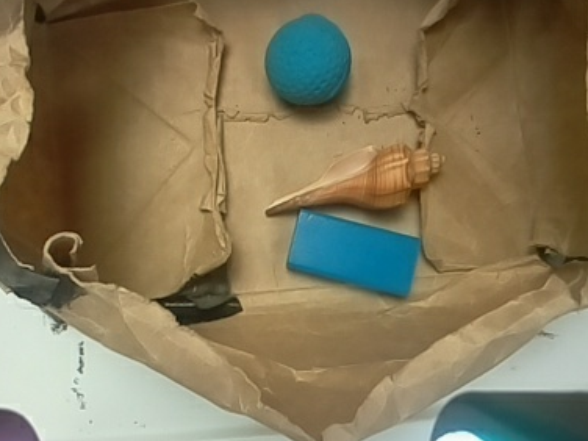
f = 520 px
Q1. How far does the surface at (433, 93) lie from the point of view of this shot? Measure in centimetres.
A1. 27.5 cm

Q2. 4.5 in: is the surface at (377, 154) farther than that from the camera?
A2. yep

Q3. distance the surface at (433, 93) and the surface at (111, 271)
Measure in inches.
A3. 7.4 in

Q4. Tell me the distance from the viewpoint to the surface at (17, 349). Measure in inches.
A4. 10.1 in

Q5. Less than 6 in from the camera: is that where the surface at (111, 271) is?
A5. nope

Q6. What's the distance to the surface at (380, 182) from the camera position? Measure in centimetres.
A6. 24.8 cm

